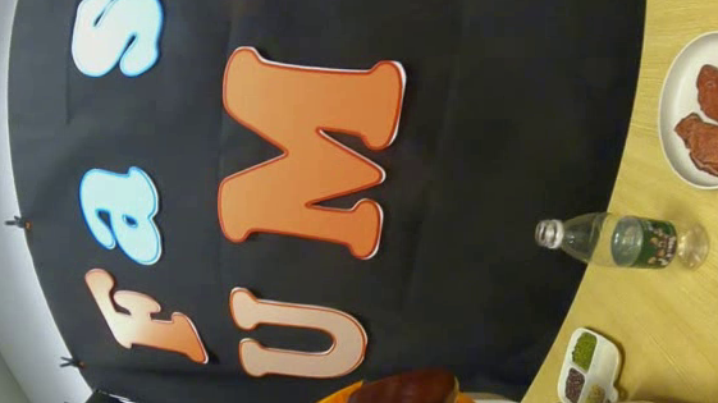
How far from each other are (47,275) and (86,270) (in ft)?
0.625

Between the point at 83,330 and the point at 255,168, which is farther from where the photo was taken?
the point at 83,330

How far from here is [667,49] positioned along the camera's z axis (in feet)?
1.457

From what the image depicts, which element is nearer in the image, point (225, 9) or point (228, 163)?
point (225, 9)

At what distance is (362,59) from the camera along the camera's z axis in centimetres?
62.0

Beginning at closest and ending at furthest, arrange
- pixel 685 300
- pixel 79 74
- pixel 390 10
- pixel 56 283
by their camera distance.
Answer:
pixel 685 300 → pixel 390 10 → pixel 79 74 → pixel 56 283

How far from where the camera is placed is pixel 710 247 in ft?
1.150

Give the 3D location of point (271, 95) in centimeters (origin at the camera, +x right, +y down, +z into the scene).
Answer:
(-14.6, -19.9, 65.1)

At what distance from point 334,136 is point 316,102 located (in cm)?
6.9

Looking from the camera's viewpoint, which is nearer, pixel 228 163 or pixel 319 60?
pixel 319 60

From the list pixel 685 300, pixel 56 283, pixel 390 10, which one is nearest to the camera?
pixel 685 300

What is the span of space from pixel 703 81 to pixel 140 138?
0.921 metres

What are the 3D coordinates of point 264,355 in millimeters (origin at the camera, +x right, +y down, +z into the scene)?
(-227, 409, 888)

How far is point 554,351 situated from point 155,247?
88.1cm

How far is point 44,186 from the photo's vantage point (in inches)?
31.07

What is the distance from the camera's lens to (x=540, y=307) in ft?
2.529

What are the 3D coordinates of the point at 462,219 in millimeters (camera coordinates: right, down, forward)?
(183, 36, 708)

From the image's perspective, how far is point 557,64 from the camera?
0.587 meters

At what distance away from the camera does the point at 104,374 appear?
3.278ft

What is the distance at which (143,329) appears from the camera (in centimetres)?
90.4

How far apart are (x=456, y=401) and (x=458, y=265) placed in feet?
2.179

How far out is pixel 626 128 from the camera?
60.7cm

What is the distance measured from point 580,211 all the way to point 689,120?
328 millimetres
